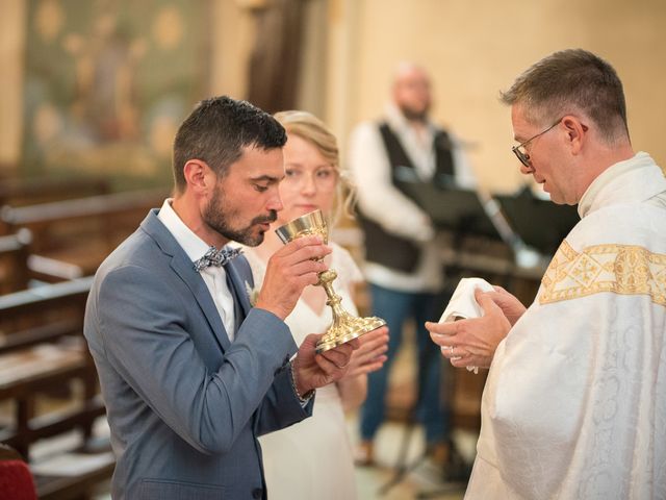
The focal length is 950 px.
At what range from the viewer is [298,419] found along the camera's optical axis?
2.38 meters

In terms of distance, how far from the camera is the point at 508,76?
26.7ft

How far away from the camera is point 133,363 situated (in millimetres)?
1992

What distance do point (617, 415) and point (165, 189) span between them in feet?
26.6

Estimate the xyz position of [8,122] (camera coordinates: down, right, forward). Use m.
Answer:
(-1.39, -3.53, 10.34)

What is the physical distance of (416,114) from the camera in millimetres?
5688

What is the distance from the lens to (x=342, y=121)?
8.98 meters

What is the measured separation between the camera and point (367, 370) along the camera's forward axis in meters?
2.86

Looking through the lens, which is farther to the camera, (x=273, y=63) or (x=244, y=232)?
(x=273, y=63)

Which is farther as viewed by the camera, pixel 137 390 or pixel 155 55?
pixel 155 55

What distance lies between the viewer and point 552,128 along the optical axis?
2.23 metres

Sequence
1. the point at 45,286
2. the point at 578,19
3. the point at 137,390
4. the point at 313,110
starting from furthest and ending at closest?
the point at 313,110
the point at 578,19
the point at 45,286
the point at 137,390

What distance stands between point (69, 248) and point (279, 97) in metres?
2.44

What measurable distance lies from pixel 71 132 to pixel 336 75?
3116 millimetres

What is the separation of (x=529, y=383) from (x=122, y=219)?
21.8 feet

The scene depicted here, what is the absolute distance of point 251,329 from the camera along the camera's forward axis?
2062 millimetres

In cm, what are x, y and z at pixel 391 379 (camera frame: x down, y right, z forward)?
(95, 43, 696)

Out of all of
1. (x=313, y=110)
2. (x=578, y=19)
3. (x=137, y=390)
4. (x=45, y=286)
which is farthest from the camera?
(x=313, y=110)

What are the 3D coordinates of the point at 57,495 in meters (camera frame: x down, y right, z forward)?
(0.99, -1.12, 3.86)

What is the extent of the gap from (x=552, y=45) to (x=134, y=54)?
14.6 feet

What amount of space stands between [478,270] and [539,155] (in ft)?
13.0

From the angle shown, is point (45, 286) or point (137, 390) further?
point (45, 286)

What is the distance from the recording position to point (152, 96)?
9.99 m
